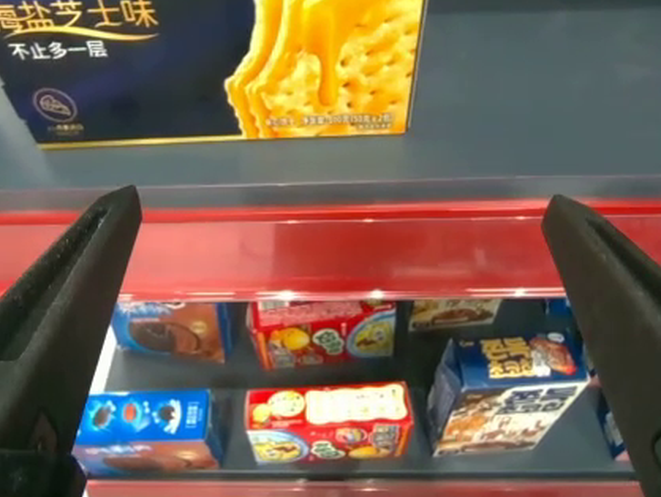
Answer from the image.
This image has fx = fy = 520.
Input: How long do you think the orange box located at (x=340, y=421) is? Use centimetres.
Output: Around 14.6cm, longest side.
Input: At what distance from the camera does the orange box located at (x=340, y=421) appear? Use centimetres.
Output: Roughly 45.3cm from the viewpoint.
